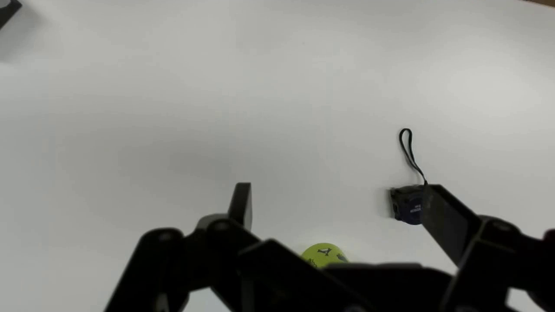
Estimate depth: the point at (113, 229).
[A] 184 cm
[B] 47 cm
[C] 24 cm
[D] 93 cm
B
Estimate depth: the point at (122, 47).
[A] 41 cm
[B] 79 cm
A
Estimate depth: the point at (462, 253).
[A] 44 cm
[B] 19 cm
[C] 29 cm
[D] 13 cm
D
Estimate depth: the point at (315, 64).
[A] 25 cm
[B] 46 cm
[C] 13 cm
B
